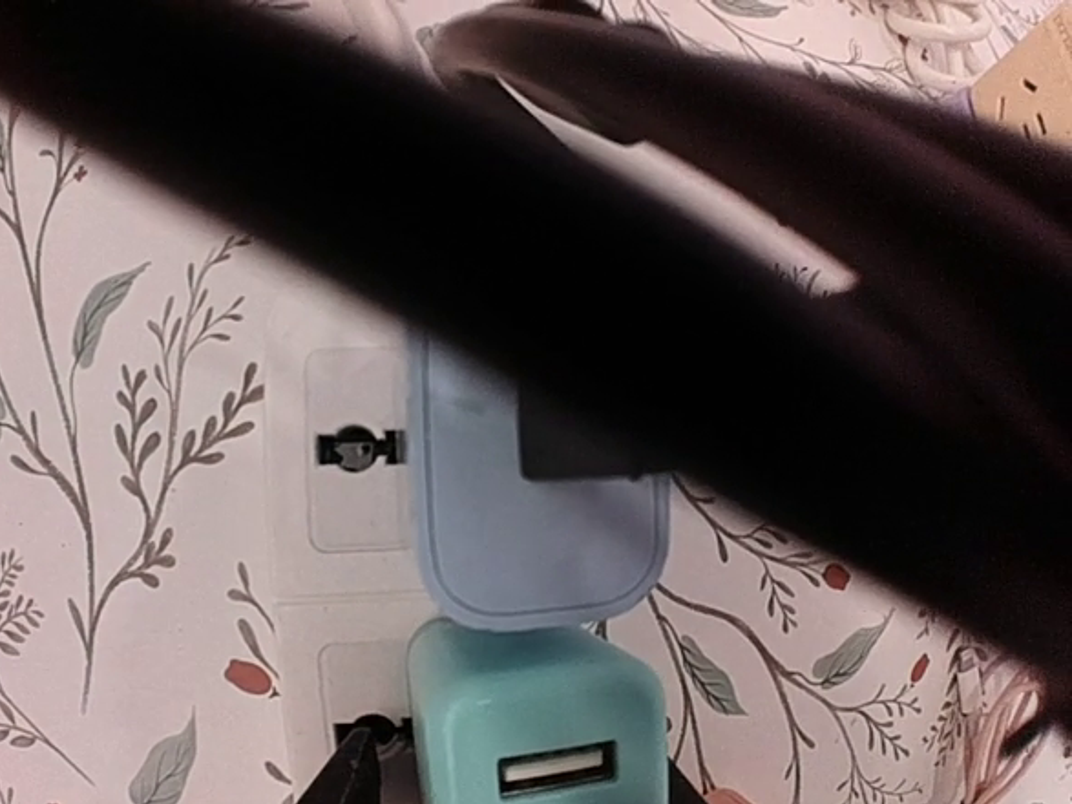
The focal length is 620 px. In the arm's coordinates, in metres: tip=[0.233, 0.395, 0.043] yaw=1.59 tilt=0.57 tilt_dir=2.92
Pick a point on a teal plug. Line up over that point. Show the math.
Teal plug: at (537, 722)
Spot straight below the gripper: (497, 756)
Gap right in the image ≈ -0.002 m
Gap up in the image ≈ 0.020 m
Image right, in the arm's axes = (cos(yaw), sin(yaw)) = (cos(1.59), sin(1.59)) = (-0.019, 1.000)
Image up, in the arm's axes = (-sin(yaw), cos(yaw)) = (-1.000, -0.019)
Move = gap right * image right + gap up * image up = -0.002 * (-0.019, 1.000) + 0.020 * (-1.000, -0.019) = (-0.020, -0.002) m
New position = tip + move = (0.233, 0.395) + (-0.020, -0.002) = (0.213, 0.393) m
Length of the move = sqrt((-0.020)^2 + (-0.002)^2) = 0.02010 m
Lined up to begin with (within 0.02 m)? 0.02010 >= 0.02, so no
